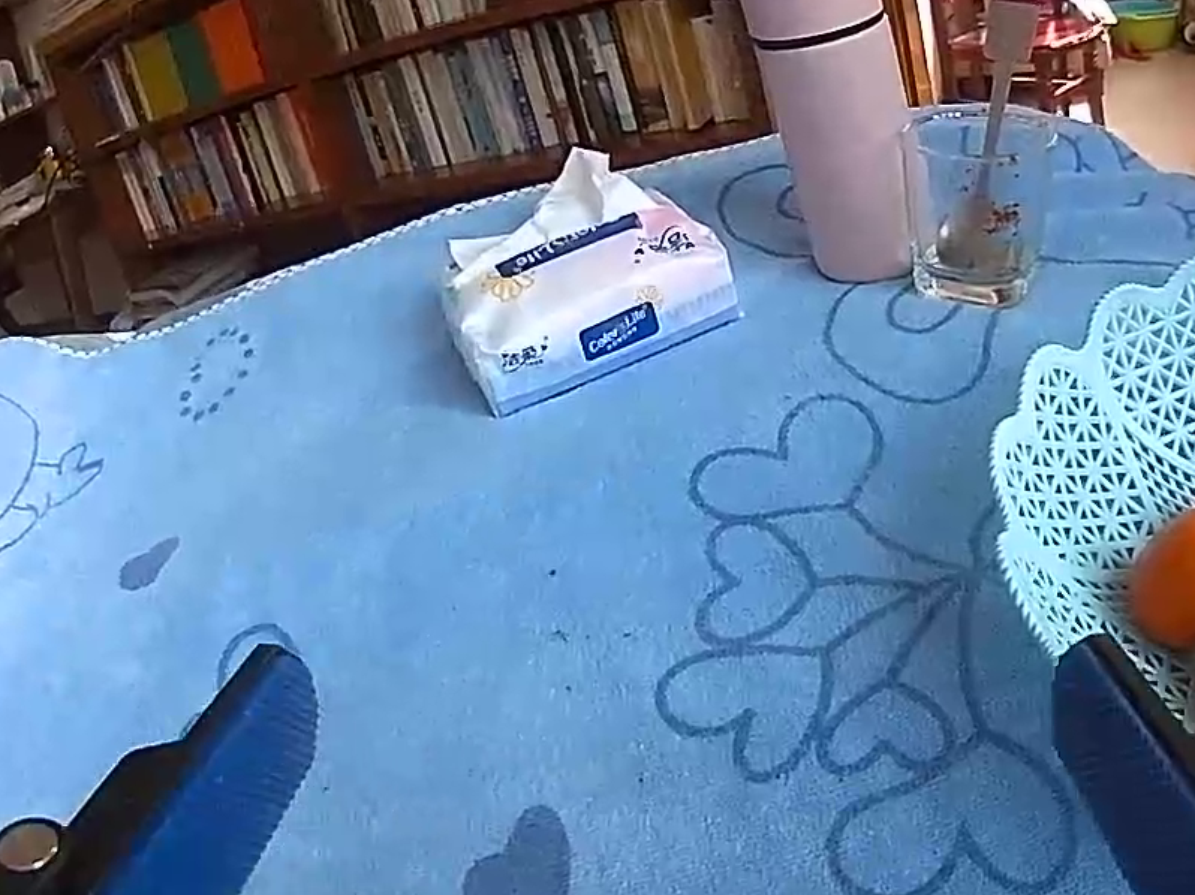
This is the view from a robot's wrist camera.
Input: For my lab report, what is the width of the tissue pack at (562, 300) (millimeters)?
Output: Somewhere near 123 millimeters.
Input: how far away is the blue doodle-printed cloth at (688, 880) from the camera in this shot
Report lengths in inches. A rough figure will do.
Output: Roughly 8 inches from the viewpoint.
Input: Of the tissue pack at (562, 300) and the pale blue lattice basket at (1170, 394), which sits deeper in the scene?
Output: The farther one is the tissue pack.
